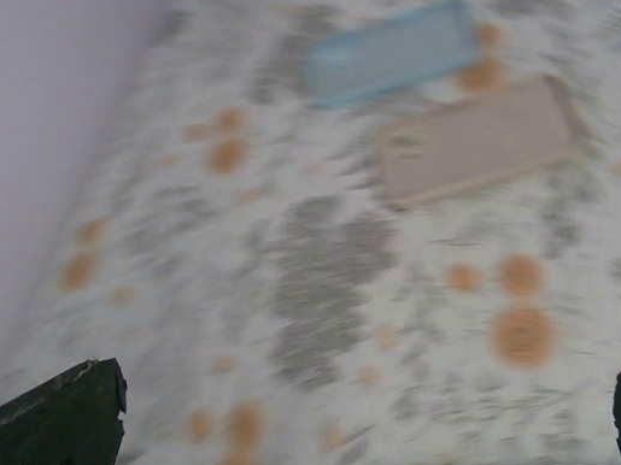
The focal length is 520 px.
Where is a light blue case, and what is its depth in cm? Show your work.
Pixel: (379, 58)
Opposite edges: (305, 83), (475, 26)
Size in pixels = sqrt((475 - 305)**2 + (83 - 26)**2) = 179 px
True size ~ 16.3 cm
Depth = focal length * true size / size in pixels = 520 * 16.3 / 179 = 47.4 cm
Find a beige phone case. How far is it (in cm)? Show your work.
Pixel: (507, 133)
Opposite edges: (382, 176), (573, 109)
Size in pixels = sqrt((573 - 382)**2 + (176 - 109)**2) = 202 px
True size ~ 15.3 cm
Depth = focal length * true size / size in pixels = 520 * 15.3 / 202 = 39.4 cm
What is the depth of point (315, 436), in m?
0.35
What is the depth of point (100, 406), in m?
0.09
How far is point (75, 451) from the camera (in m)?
0.08
